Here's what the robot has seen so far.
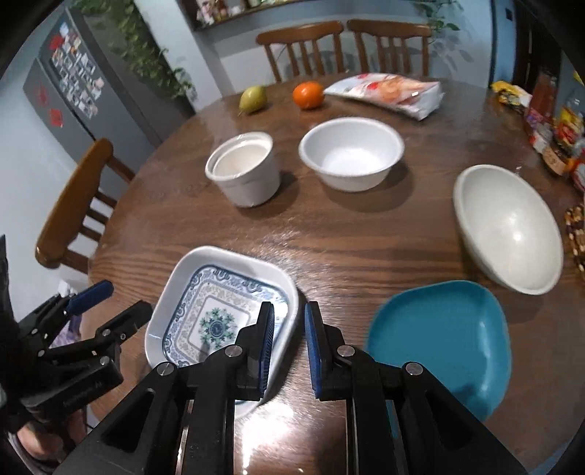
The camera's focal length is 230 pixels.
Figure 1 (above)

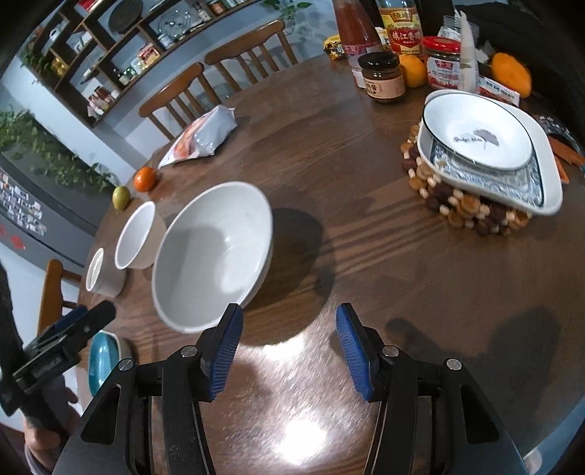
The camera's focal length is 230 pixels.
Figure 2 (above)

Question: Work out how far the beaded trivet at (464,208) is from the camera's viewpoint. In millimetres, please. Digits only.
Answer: 135

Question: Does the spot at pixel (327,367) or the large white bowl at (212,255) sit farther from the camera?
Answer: large white bowl at (212,255)

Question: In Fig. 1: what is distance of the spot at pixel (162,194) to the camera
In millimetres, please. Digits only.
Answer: 360

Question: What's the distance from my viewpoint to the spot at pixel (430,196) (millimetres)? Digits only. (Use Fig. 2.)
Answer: 170

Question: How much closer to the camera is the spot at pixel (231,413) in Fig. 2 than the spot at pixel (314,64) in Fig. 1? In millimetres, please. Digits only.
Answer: 739

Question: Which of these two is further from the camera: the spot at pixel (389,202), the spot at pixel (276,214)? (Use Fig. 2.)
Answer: spot at pixel (276,214)

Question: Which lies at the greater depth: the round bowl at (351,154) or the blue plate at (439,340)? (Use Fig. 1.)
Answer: round bowl

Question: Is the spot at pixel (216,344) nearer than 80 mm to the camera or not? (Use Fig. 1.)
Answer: no

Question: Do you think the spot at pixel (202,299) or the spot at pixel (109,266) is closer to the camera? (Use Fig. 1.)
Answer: spot at pixel (202,299)

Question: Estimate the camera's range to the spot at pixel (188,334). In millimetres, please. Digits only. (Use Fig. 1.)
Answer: 205

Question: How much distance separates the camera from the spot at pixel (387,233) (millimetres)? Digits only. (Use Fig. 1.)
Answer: 216

